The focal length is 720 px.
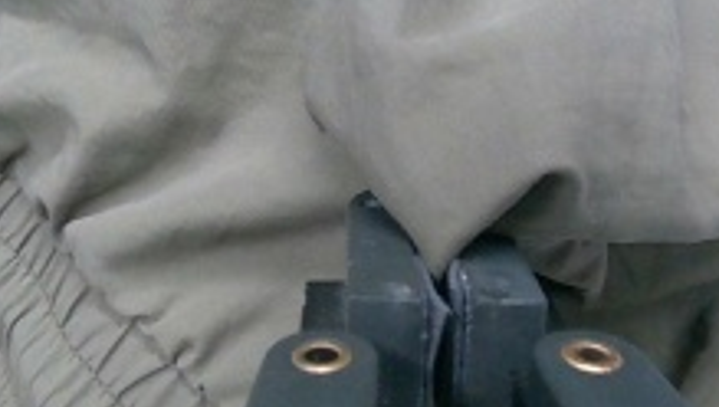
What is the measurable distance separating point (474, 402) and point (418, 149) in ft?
0.10

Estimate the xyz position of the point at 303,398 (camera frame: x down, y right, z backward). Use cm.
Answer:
(1.8, -0.5, -6.5)

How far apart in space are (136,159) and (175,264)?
0.03 metres

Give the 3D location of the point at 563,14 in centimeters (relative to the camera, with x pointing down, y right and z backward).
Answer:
(-2.2, 2.4, -8.4)

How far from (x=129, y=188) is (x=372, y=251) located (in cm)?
9.2

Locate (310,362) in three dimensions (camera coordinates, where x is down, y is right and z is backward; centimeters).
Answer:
(1.6, -0.5, -7.2)

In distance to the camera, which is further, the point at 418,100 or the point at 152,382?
the point at 152,382

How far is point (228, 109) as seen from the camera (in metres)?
0.14

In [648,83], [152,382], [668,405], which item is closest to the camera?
[668,405]

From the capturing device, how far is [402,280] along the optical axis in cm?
8.1

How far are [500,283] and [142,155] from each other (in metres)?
0.10

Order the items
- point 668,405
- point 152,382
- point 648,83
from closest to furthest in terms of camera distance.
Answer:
point 668,405 < point 648,83 < point 152,382

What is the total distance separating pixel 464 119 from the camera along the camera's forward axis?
0.276 ft

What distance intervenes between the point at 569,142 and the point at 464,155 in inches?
0.48

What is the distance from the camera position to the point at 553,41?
83mm

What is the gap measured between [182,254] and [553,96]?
9.2 centimetres

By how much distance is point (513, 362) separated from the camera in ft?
0.26

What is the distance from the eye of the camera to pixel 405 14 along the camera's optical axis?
9.0 cm

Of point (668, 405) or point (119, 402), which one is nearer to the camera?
point (668, 405)

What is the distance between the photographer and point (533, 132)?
8.3 cm

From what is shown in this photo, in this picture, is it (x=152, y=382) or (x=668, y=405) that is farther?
(x=152, y=382)

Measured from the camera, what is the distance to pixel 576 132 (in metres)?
0.08

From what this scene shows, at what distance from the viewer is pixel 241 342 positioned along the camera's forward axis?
0.14 meters
